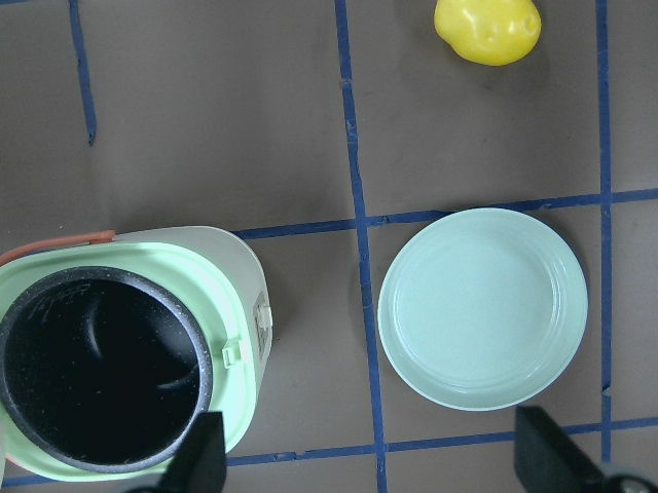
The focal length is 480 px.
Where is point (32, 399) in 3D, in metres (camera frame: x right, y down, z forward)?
(-0.203, 0.104, 0.316)

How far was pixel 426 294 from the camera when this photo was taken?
0.465 meters

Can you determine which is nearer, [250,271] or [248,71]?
[250,271]

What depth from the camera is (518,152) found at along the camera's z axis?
454 millimetres

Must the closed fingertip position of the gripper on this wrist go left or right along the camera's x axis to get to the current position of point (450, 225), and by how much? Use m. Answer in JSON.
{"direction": "right", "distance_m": 0.099}

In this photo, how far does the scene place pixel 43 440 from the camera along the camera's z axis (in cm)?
30.7

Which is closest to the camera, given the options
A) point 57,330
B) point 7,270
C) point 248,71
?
point 7,270

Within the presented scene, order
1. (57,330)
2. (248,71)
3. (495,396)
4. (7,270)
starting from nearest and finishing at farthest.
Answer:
1. (7,270)
2. (57,330)
3. (248,71)
4. (495,396)

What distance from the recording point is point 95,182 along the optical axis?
456 mm

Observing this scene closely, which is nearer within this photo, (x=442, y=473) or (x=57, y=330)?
(x=57, y=330)

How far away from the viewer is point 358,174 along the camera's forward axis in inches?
17.99

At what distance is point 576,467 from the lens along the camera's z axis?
0.369 feet

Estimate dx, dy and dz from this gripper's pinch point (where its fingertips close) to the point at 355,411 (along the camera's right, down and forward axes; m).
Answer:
(0.010, 0.115, 0.335)

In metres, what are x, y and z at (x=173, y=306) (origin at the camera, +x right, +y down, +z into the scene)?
(-0.098, 0.038, 0.289)

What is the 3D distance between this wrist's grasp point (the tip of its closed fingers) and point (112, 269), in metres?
0.199

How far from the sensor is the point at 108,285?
385 millimetres

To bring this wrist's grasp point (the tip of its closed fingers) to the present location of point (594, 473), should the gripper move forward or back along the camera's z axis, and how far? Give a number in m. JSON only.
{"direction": "back", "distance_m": 0.047}

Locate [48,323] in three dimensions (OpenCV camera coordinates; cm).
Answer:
(-20.1, 5.6, 33.2)

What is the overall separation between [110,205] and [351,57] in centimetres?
27.0

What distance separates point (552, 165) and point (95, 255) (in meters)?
0.401

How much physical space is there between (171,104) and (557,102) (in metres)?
0.364

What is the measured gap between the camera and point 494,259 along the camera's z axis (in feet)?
1.518

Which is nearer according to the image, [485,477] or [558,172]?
[558,172]

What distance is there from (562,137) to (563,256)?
4.48 inches

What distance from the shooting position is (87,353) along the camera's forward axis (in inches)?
15.20

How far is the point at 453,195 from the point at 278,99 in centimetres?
19.1

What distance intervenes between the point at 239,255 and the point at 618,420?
0.429 m
